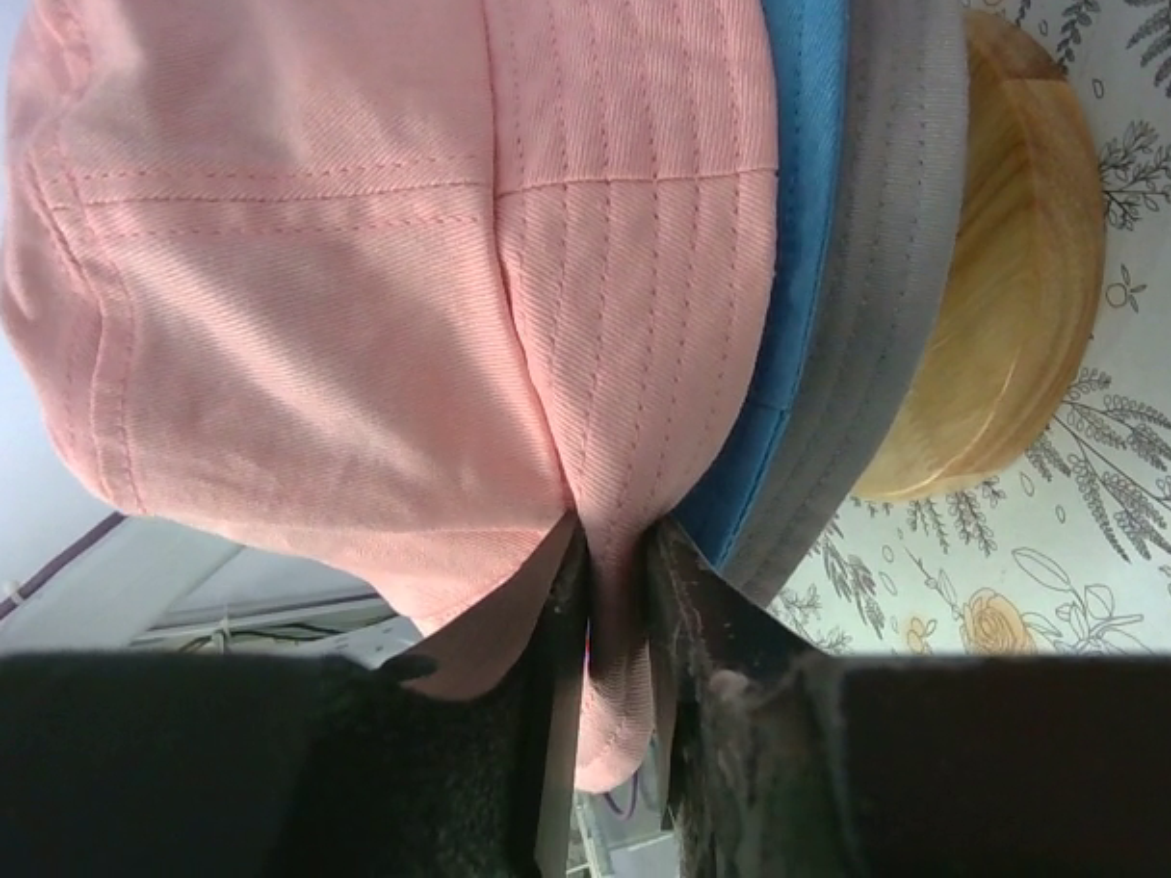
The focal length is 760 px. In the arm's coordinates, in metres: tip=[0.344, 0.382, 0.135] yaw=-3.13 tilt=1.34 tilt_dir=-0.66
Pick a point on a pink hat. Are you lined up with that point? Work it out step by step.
Pink hat: at (391, 247)
Going straight down, the gripper lands at: (619, 518)
Gap right in the picture ≈ 0.009 m (as if seen from straight overhead; perspective puts the point's pixel left of the landing spot)
Gap up in the picture ≈ 0.052 m
Picture right, in the arm's axes = (cos(yaw), sin(yaw)) = (cos(-3.13), sin(-3.13)) = (-1.000, -0.012)
Picture up, in the arm's axes = (-sin(yaw), cos(yaw)) = (0.012, -1.000)
Move = gap right * picture right + gap up * picture up = 0.009 * (-1.000, -0.012) + 0.052 * (0.012, -1.000) = (-0.008, -0.052) m
New position = tip + move = (0.344, 0.382) + (-0.008, -0.052) = (0.336, 0.330) m
Distance to move = sqrt((-0.008)^2 + (-0.052)^2) = 0.053 m
Lined up (within 0.02 m)? 0.053 >= 0.02, so no
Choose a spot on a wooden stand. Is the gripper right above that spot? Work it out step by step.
Wooden stand: at (1012, 334)
Going straight down, the gripper lands at: (619, 518)
Gap right in the picture ≈ -0.018 m (as if seen from straight overhead; perspective puts the point's pixel right of the landing spot)
Gap up in the picture ≈ 0.031 m
Picture right, in the arm's axes = (cos(yaw), sin(yaw)) = (cos(-3.13), sin(-3.13)) = (-1.000, -0.012)
Picture up, in the arm's axes = (-sin(yaw), cos(yaw)) = (0.012, -1.000)
Move = gap right * picture right + gap up * picture up = -0.018 * (-1.000, -0.012) + 0.031 * (0.012, -1.000) = (0.018, -0.031) m
New position = tip + move = (0.344, 0.382) + (0.018, -0.031) = (0.362, 0.351) m
Distance to move = sqrt(0.018^2 + (-0.031)^2) = 0.036 m
Lined up (within 0.02 m)? 0.036 >= 0.02, so no
